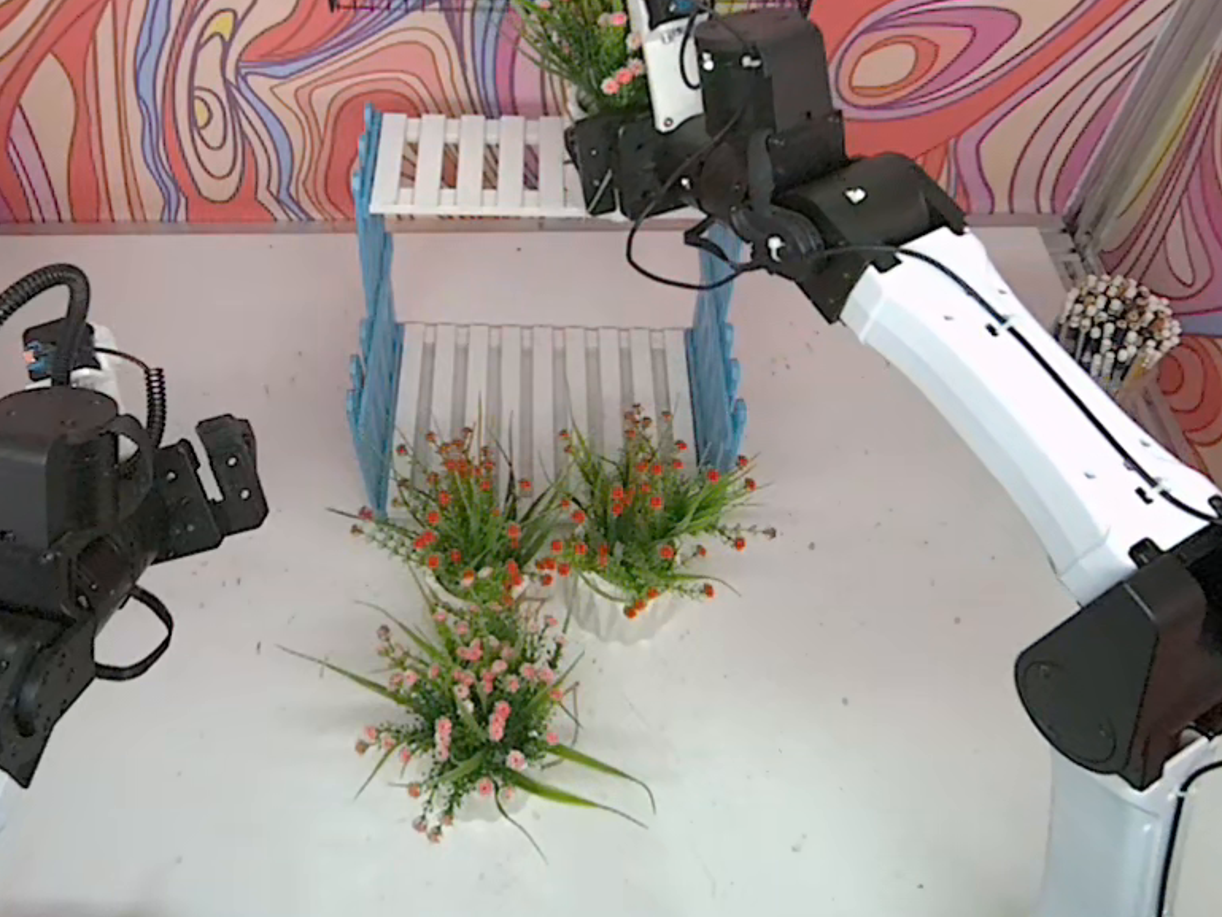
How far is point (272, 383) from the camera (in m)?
1.094
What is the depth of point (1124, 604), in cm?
47.6
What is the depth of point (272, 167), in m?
1.209
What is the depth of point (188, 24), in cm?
108.3
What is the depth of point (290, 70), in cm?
111.9
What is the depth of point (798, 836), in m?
0.841
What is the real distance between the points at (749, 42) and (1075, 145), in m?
0.770
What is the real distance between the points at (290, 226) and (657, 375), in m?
0.439
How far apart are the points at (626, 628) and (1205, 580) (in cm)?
44.7
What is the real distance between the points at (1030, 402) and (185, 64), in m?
0.846
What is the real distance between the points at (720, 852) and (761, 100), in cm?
54.4
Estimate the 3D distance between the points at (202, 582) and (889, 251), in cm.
64.1
